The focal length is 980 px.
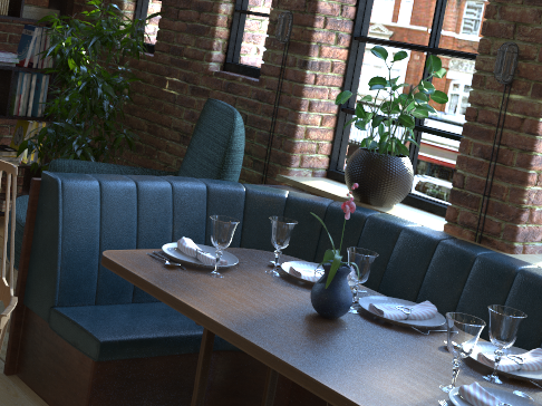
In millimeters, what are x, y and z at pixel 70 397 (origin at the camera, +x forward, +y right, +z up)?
(3517, -710, -693)

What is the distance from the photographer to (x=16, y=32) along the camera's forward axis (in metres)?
6.03

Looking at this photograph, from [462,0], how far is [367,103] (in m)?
0.58

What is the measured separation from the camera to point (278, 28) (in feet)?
15.1

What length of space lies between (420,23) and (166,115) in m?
1.58

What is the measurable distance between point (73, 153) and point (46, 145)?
47 cm

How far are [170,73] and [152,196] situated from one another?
1.61m

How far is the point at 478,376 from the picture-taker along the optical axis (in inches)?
111

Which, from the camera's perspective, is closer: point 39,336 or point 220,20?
point 39,336

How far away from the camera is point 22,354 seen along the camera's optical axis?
3.80 m

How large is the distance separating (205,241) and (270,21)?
4.14 feet

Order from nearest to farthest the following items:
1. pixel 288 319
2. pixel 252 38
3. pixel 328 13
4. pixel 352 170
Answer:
pixel 288 319 < pixel 352 170 < pixel 328 13 < pixel 252 38

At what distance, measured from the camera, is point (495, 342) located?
2.78m

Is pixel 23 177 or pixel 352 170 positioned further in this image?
pixel 23 177

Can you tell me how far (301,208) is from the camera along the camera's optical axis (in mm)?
4103

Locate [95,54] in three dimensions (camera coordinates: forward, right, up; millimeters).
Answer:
(4994, -905, 767)

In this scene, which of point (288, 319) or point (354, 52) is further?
point (354, 52)

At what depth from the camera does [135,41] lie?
4.96m

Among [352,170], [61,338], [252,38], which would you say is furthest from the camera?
[252,38]

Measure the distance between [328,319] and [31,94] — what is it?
11.2ft

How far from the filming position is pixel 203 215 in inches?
158

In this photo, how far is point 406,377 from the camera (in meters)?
2.70

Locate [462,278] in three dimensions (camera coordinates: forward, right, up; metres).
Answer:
(3.67, 0.67, -0.26)
